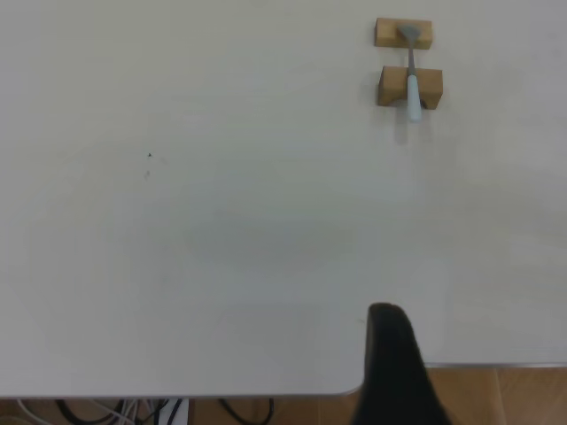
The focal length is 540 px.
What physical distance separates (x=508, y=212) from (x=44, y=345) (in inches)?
17.03

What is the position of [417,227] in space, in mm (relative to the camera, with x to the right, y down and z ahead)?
(121, 8, 513)

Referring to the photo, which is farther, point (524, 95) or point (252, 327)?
point (524, 95)

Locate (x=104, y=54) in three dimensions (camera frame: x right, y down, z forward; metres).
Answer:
(-0.202, -0.181, 0.600)

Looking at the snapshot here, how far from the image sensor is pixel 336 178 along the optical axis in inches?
21.07

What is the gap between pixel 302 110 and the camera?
571 mm

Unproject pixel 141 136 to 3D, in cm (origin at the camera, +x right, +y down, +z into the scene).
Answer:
(-15.0, -8.4, 55.3)

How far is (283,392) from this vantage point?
445mm

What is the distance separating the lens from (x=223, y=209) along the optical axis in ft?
1.70

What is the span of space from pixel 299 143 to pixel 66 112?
241 mm

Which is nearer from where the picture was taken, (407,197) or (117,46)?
(407,197)

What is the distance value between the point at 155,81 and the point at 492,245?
0.38 m

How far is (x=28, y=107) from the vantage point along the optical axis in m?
0.57

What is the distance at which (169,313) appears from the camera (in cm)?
47.2

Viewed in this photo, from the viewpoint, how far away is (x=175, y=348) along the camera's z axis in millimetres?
459

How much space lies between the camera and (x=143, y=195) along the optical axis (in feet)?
1.72

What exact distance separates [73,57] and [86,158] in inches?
5.27

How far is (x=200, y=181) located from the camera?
1.740 ft

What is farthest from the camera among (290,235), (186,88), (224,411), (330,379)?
(224,411)

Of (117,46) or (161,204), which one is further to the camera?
(117,46)

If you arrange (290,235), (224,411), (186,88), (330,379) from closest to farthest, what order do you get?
(330,379) < (290,235) < (186,88) < (224,411)

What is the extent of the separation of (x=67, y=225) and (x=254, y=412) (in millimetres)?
874

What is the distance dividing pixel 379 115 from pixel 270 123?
115mm
